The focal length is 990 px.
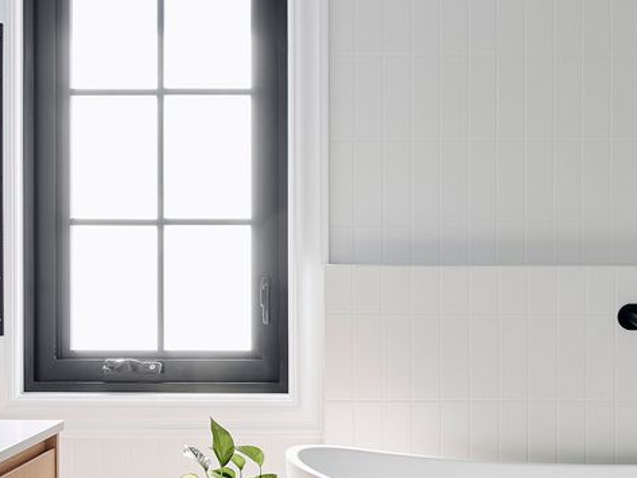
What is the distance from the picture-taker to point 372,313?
2.66 metres

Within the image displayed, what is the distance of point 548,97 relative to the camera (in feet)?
8.88

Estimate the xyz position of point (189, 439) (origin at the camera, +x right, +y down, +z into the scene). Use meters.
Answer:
(-0.35, 0.56, 2.77)

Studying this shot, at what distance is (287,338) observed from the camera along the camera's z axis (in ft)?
9.35

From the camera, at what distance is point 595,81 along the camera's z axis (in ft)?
8.84

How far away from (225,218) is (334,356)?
0.54m

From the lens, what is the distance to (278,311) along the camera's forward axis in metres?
2.87

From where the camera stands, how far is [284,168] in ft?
9.45

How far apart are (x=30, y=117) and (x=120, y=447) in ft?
3.20

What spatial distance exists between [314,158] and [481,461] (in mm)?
942

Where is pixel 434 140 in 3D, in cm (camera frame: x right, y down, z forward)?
(32, -27, 273)

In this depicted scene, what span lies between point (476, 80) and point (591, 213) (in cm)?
49

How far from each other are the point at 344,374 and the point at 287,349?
254mm

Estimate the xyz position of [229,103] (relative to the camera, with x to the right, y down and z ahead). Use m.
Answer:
(-0.25, -0.39, 2.92)

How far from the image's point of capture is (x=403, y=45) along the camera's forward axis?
275cm

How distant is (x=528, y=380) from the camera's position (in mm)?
2618

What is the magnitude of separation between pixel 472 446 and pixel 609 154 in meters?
0.89

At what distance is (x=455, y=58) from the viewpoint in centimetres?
273
